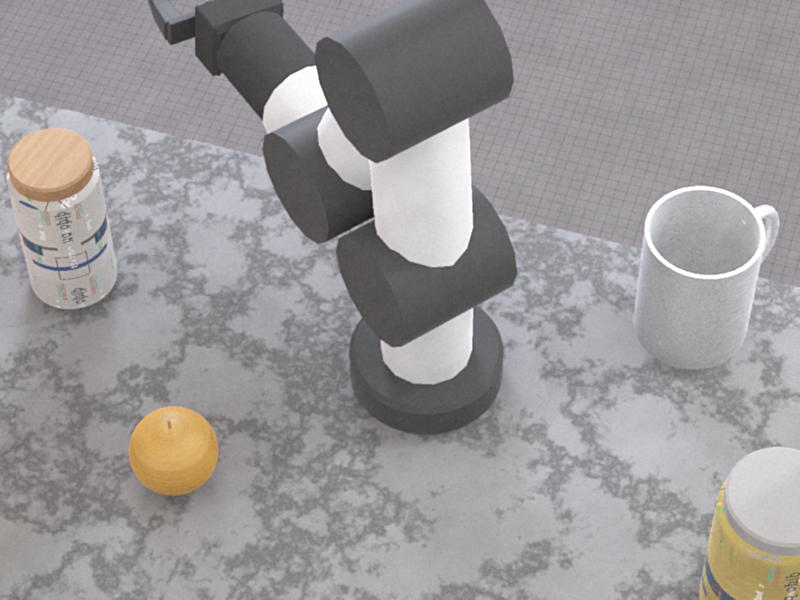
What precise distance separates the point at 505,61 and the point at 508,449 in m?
0.353

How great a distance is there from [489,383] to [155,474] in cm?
26.1

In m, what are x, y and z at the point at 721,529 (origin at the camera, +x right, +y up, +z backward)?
(0.216, -0.154, -1.420)

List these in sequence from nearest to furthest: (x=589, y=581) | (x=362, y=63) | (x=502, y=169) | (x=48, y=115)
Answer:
(x=362, y=63), (x=589, y=581), (x=48, y=115), (x=502, y=169)

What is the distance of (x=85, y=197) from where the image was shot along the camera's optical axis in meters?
1.595

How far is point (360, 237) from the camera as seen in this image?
1.501m

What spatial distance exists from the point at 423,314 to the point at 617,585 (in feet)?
0.800

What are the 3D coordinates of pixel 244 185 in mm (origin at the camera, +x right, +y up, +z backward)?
(-130, 96, -1769)

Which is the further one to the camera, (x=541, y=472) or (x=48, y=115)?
(x=48, y=115)

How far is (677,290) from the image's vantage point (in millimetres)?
1578

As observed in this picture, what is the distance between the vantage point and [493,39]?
1.369m

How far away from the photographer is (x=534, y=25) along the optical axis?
317.8 centimetres

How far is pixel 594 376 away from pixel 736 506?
0.263 m

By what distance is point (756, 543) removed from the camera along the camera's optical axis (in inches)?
54.94

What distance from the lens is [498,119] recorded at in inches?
120.54

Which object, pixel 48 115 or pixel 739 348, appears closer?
pixel 739 348

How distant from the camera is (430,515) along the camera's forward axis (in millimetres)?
1569

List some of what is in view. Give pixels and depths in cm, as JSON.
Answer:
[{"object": "jar", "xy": [61, 218], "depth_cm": 159.6}]
